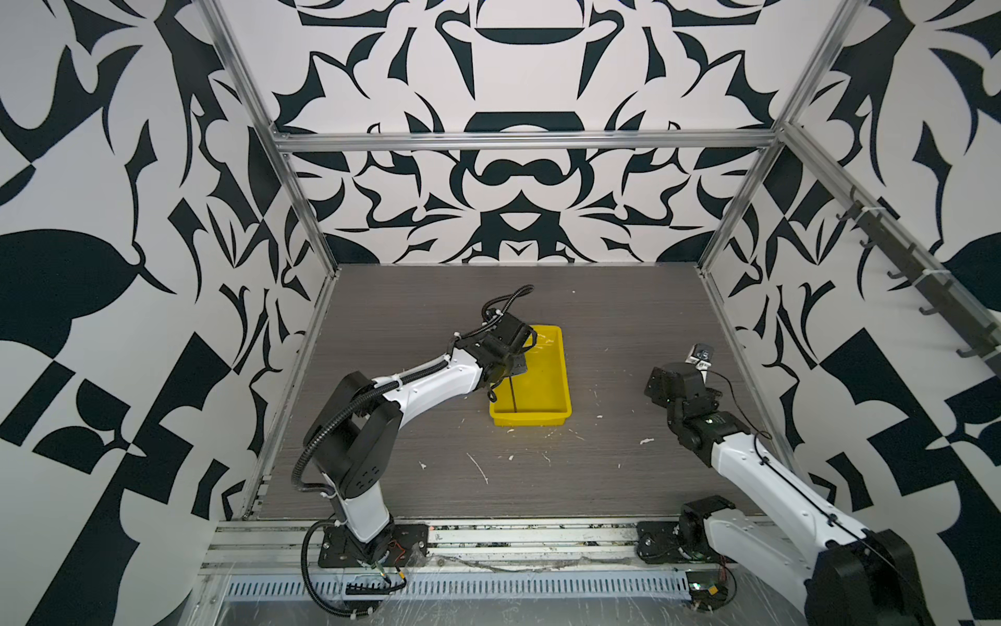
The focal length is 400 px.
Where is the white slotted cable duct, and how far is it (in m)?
(574, 584), 0.716 m
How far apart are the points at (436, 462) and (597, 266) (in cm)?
75.7
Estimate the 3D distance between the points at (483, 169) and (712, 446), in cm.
81.2
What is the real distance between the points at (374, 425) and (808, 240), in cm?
96.1
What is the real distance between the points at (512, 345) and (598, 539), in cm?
41.9
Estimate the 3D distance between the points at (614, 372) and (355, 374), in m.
0.69
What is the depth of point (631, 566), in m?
0.73
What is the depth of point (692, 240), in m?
1.22
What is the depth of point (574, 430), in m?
0.90
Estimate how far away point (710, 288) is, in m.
1.24
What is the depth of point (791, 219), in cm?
92.1
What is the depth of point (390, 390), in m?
0.50
